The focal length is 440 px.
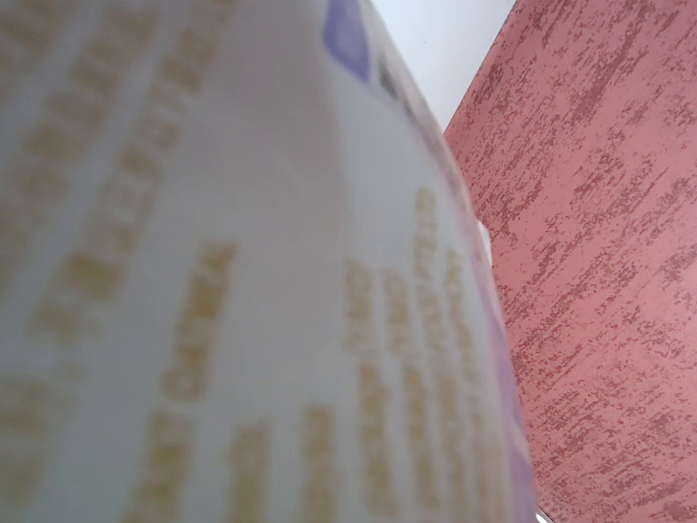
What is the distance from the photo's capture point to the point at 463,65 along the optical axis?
0.501m

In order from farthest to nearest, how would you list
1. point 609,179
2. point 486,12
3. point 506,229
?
point 506,229, point 609,179, point 486,12

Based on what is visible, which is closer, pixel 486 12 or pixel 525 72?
pixel 486 12

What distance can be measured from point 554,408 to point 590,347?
0.117 m

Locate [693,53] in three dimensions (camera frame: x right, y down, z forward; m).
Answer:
(0.353, -0.197, 0.433)

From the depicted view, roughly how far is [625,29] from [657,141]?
0.116 metres

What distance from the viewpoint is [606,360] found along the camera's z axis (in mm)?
565

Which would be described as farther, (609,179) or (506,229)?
(506,229)

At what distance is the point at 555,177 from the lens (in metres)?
0.549

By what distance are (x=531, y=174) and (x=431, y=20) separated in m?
0.257

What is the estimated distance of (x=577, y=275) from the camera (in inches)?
22.14

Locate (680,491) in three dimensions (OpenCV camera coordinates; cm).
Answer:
(46.1, 29.7, 54.4)

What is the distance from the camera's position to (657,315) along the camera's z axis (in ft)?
1.673

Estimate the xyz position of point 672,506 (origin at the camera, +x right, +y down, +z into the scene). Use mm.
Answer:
(461, 324, 556)

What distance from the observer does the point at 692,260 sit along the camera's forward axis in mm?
472

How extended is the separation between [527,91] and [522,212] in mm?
141

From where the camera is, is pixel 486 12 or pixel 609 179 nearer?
pixel 486 12

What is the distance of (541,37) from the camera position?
52.2cm

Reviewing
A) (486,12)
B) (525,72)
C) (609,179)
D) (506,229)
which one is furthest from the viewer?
(506,229)

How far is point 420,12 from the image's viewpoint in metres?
0.376

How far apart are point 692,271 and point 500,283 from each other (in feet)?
0.781

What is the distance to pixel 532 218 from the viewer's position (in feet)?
1.904

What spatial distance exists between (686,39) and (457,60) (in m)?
0.231
